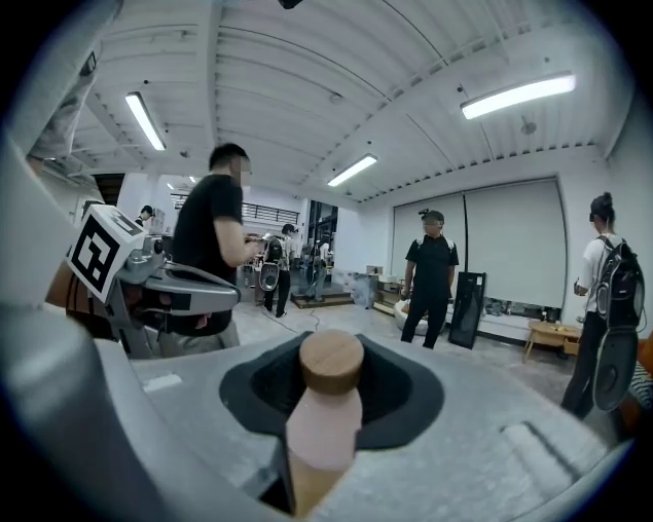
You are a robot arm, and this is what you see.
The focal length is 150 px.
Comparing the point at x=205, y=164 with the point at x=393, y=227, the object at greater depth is the point at x=393, y=227.
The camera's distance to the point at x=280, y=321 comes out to 8.8 feet.
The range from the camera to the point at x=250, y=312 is 9.5 feet.
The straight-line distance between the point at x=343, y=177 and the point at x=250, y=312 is 10.6 feet.
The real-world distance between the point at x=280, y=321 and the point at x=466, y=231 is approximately 13.1 feet.
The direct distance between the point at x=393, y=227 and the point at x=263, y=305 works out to 12.9 feet.
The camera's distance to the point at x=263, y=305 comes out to 11.2 feet.
